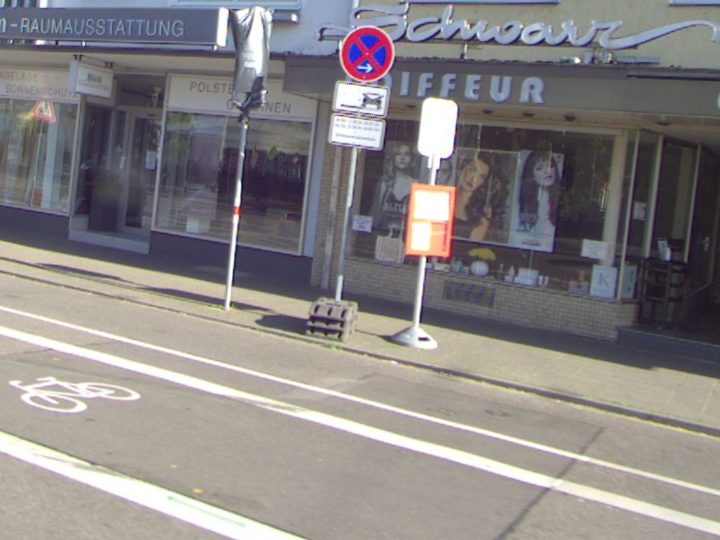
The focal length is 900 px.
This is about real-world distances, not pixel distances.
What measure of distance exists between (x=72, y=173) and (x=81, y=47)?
8.77 feet

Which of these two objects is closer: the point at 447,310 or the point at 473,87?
the point at 473,87

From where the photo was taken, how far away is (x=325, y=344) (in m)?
9.67

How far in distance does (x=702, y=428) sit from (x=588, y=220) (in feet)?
22.8

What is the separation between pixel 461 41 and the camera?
41.0ft

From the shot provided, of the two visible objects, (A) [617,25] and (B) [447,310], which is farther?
(B) [447,310]

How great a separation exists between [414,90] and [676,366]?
426 centimetres

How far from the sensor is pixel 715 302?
17539mm

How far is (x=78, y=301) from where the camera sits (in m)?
10.1

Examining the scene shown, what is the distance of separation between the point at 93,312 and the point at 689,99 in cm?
670

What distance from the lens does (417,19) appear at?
1110 cm

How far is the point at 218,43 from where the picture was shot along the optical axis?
40.9ft

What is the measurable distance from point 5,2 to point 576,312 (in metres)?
11.1

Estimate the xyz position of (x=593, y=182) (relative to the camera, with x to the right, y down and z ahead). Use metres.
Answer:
(4.02, -1.52, 16.52)

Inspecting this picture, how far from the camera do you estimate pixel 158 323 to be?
371 inches

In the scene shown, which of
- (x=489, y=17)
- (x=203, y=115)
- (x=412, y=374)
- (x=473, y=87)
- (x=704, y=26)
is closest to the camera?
(x=412, y=374)

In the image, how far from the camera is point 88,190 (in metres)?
16.1

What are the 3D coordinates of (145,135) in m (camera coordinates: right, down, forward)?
(-4.53, -2.73, 18.50)

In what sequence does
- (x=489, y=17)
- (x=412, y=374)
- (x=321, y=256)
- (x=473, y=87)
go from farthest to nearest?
(x=321, y=256) → (x=489, y=17) → (x=473, y=87) → (x=412, y=374)

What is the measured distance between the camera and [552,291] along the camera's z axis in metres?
12.2

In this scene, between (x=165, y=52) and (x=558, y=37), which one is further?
(x=165, y=52)

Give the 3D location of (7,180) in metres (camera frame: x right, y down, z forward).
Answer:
(-6.69, -1.61, 16.34)

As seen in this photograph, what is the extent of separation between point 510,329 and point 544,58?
11.2 ft
